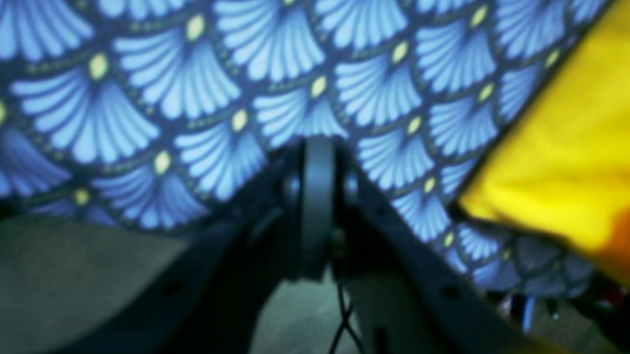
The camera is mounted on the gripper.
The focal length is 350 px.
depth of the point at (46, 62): 8 centimeters
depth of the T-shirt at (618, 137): 13 centimeters
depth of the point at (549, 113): 13 centimeters
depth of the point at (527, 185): 13 centimeters
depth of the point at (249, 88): 10 centimeters
